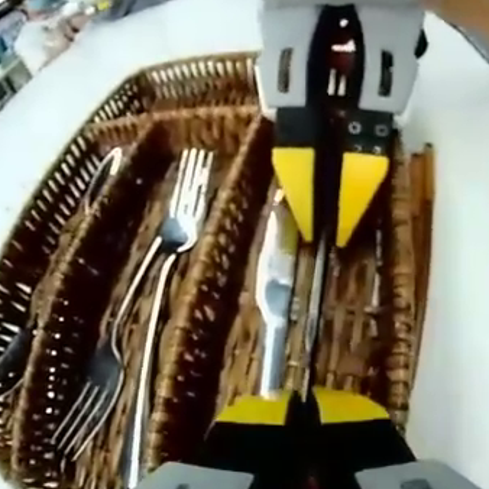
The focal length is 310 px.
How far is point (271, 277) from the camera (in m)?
0.160
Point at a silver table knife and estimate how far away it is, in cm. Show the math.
Pixel: (279, 243)
Opposite edges: (256, 291), (291, 295)
Span in pixels = √((291 - 256)² + (295 - 291)²) = 35 px
Physical span ≈ 1.9 cm
Distance = focal length × physical span / span in pixels = 310 × 1.9 / 35 = 16.8 cm
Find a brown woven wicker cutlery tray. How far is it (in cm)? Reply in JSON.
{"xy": [71, 259], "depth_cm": 14.0}
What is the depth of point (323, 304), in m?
0.154
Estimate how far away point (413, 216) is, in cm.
18.3
